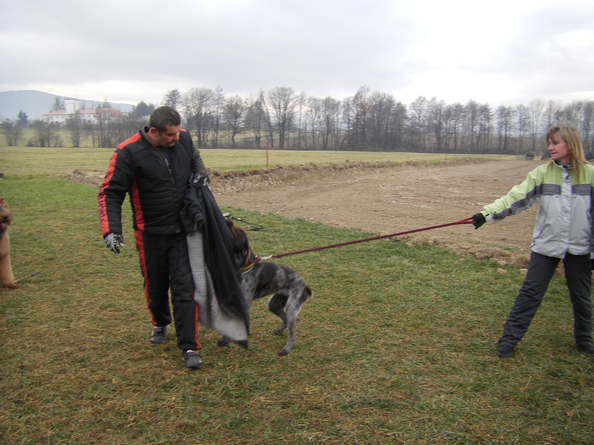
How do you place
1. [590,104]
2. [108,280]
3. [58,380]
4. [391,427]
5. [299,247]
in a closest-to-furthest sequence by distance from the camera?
[391,427] → [58,380] → [108,280] → [299,247] → [590,104]

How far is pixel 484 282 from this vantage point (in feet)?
17.9

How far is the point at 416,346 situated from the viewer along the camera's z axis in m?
3.72

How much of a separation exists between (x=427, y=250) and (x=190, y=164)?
504cm

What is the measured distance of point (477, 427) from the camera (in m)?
2.61

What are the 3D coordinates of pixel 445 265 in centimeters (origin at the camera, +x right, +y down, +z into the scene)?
(244, 70, 621)

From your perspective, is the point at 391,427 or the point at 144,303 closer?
the point at 391,427

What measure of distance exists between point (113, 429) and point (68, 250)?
550cm

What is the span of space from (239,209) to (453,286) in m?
7.47

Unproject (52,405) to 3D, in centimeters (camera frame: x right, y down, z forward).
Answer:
(-178, 134, 275)

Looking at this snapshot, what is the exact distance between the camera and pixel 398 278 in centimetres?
562

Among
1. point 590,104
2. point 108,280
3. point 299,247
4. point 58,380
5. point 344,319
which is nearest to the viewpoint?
point 58,380

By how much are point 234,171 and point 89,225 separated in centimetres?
941

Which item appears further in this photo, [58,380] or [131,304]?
[131,304]

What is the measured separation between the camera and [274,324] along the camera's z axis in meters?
4.23

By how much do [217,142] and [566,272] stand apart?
63.3 meters

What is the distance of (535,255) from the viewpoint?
354 centimetres

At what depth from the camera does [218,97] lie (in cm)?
5972

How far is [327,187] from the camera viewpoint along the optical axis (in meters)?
16.8

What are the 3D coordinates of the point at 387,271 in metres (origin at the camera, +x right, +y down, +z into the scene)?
(1.40, 0.77, 5.89)

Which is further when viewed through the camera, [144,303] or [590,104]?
[590,104]

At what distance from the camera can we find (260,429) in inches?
100

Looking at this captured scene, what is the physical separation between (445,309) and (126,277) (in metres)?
4.53
